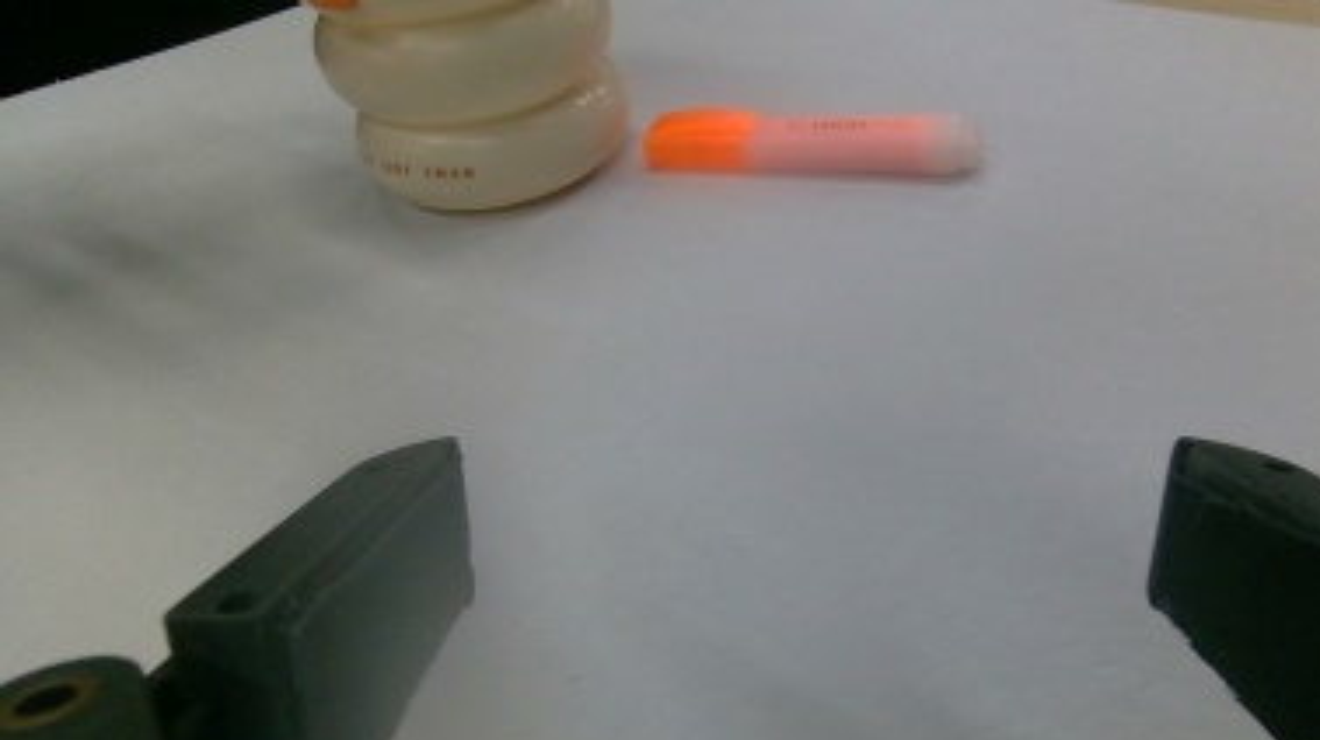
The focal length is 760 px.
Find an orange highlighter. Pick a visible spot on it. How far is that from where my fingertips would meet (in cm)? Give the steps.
Where the fingertips would meet: pixel (799, 462), depth ~ 11.2 cm
Orange highlighter: pixel (710, 137), depth ~ 27.4 cm
Forward = object depth - fingertip depth = 27.4 - 11.2 = 16.2 cm
Right of the fingertips ~ -1.9 cm
Down from the fingertips ~ -10.8 cm
Total distance = sqrt(forward**2 + right**2 + down**2) = sqrt(16.2**2 + (-1.9)**2 + (-10.8)**2) = 19.6 cm
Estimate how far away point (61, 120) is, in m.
0.39
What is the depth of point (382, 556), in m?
0.07
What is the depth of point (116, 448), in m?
0.20
